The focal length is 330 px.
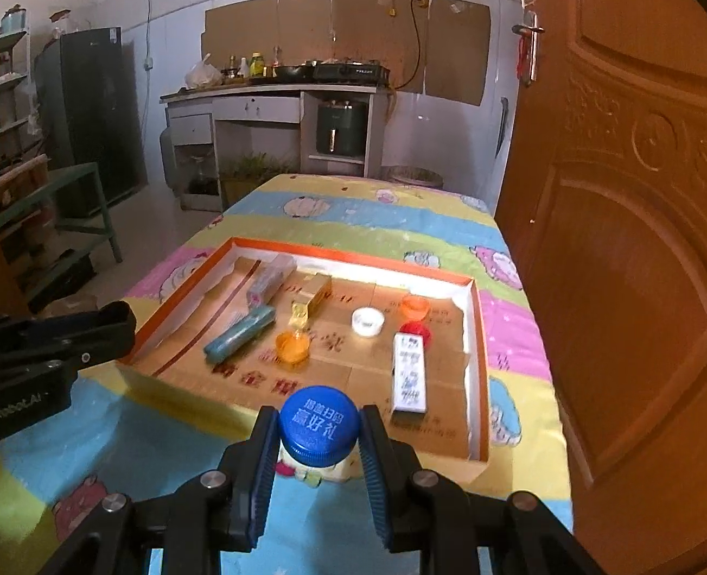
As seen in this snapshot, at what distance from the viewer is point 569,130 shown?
19.13 inches

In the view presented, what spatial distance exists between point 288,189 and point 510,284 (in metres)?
0.472

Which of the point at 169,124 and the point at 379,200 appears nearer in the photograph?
the point at 379,200

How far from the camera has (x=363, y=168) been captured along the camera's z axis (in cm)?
159.4

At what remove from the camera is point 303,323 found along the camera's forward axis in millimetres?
322

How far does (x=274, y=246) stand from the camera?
0.397 m

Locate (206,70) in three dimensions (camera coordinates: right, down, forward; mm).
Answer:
(-782, -1277, 1477)

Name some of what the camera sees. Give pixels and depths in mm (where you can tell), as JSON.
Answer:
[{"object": "green bench", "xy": [105, 202]}, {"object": "fridge", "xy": [90, 108], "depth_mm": 1613}, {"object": "blue bottle cap", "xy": [318, 427], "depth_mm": 107}, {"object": "box", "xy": [481, 362], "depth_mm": 269}]

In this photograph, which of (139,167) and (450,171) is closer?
(450,171)

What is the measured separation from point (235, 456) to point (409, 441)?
0.539ft

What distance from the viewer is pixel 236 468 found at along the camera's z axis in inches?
2.98

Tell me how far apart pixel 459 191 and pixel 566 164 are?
1453 millimetres

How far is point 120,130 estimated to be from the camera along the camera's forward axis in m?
1.984

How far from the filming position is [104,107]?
1748 mm

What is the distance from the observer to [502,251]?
51.2 centimetres

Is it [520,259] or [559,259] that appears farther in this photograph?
[520,259]

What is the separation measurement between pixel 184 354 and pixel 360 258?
21.6 cm

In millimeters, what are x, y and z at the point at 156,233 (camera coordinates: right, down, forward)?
(-1114, -344, 1658)
